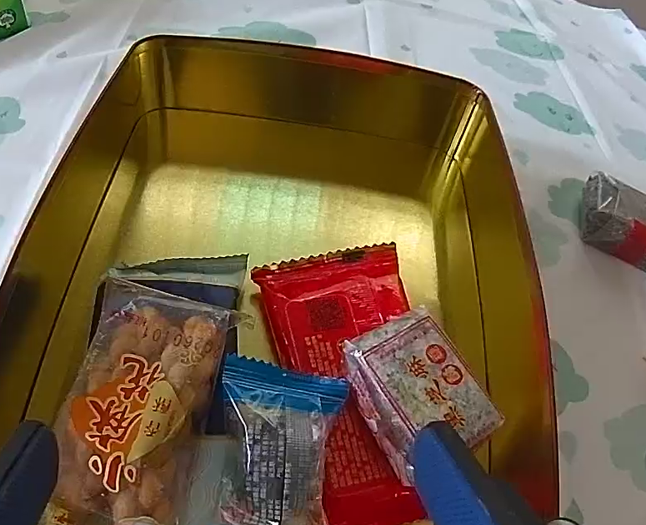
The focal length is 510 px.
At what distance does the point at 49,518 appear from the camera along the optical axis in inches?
4.58

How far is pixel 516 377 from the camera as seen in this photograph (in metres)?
0.174

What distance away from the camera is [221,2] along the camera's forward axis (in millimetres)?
354

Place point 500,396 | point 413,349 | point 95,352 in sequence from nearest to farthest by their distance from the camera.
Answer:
point 95,352
point 413,349
point 500,396

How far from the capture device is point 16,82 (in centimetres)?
26.8

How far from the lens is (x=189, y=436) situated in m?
0.141

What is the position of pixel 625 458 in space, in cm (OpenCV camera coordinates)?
(14.2, 8.4, 19.3)

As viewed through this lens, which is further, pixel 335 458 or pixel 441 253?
pixel 441 253

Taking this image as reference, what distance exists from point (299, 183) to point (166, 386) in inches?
5.40

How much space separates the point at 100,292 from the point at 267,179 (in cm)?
10.1

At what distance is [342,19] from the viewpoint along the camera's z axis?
0.361 metres

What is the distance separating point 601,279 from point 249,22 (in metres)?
0.282

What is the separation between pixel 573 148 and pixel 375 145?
0.151 m

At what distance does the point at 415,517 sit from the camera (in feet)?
0.521

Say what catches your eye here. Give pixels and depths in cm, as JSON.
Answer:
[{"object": "gold tin", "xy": [307, 114], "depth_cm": 26.7}, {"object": "red packet", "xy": [336, 323], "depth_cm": 19.0}, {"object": "peanut-snack bag", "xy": [140, 423], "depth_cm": 13.1}, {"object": "speckled packet", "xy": [423, 381], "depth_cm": 15.6}, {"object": "blue-ended candy", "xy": [277, 465], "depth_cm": 13.9}]

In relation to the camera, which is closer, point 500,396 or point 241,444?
point 241,444

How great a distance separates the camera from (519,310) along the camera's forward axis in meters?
0.181

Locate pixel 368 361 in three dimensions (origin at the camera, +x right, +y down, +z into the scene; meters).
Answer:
(0.015, 0.031, 0.159)
